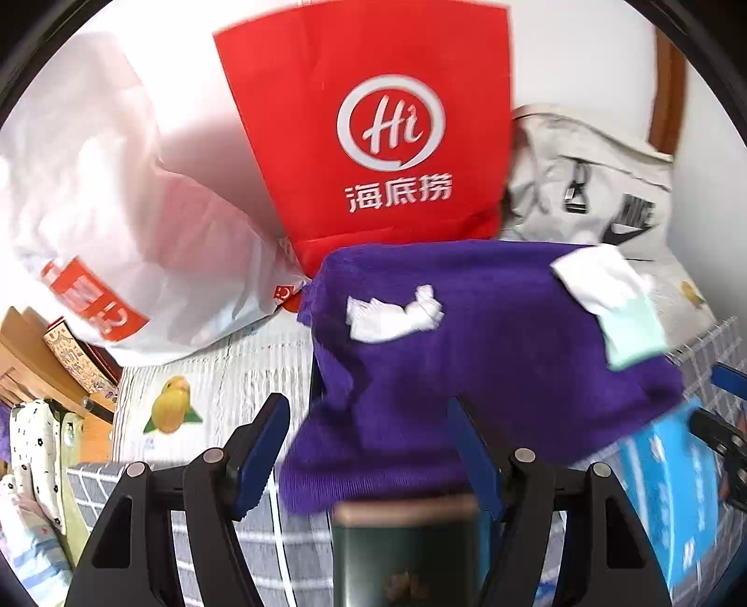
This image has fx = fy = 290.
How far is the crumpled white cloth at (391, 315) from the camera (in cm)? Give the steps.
True span: about 8.6 cm
Endpoints: (345, 323), (441, 308)
Span in pixels = sqrt((441 - 345)^2 + (323 - 308)^2) = 97 px
Distance = focal length * true span / span in pixels = 290 * 8.6 / 97 = 25.7 cm
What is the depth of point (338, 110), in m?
0.171
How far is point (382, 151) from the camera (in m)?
0.203
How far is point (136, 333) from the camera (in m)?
0.189
